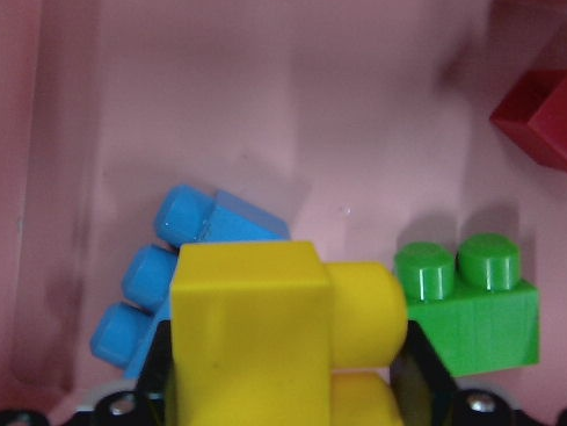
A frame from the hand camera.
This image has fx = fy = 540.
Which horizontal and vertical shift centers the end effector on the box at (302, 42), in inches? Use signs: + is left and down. -0.4, -3.8
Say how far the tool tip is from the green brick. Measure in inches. 4.7
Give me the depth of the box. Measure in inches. 9.9
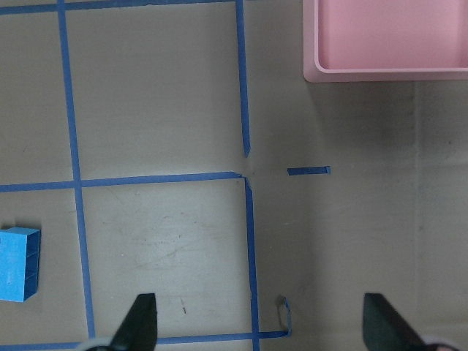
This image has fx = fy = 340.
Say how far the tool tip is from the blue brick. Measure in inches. 16.5
